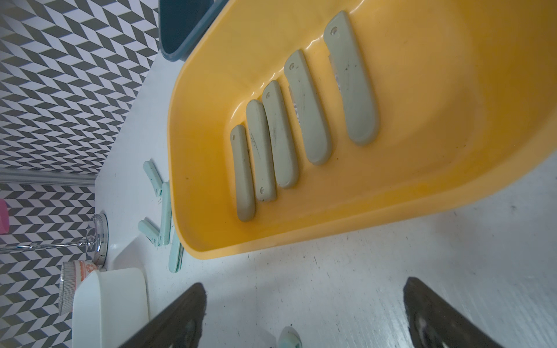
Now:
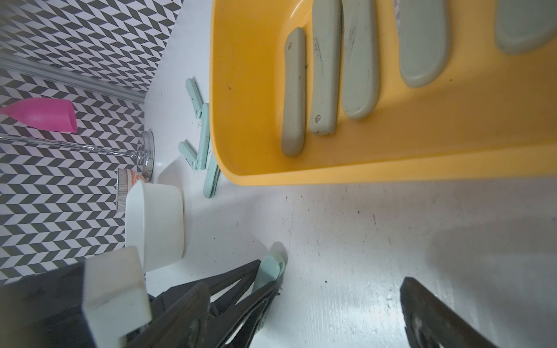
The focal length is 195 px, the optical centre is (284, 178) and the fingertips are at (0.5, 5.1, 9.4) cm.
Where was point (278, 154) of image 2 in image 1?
[236, 221]
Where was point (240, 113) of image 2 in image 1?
[197, 194]
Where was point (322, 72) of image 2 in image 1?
[259, 157]
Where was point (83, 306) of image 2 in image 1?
out of view
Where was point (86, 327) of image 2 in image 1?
out of view
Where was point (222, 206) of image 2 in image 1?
[190, 278]
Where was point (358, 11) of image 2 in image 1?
[276, 118]
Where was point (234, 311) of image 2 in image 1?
out of view
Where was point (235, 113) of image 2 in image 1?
[192, 195]
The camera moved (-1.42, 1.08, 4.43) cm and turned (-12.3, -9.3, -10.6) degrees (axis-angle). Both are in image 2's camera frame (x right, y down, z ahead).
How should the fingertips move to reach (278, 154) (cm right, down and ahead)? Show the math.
Same point in image 1: (236, 221)
Lens distortion: small, but non-square pixels can throw off triangulation
Depth ≈ 18.0 cm
Right of the camera = (x - centre x) * depth / focal length = (278 - 284) * 18.0 / 195 = -0.6 cm
Down from the camera = (y - centre y) * depth / focal length = (154 - 178) * 18.0 / 195 = -2.2 cm
From the fingertips = (right, down, depth) - fingertips = (-0.6, -2.2, 18.0) - (0.5, 5.1, 9.4) = (-1.1, -7.3, 8.6) cm
If I closed now, would that point be between the fingertips? no
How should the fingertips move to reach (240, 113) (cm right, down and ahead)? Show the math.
Same point in image 1: (197, 194)
Lens distortion: small, but non-square pixels can throw off triangulation
Depth ≈ 17.0 cm
Right of the camera ≈ -3.8 cm
Down from the camera ≈ -5.3 cm
From the fingertips = (right, down, depth) - fingertips = (-3.8, -5.3, 17.0) - (0.5, 5.1, 9.4) = (-4.3, -10.4, 7.6) cm
If I closed now, would that point be between the fingertips? no
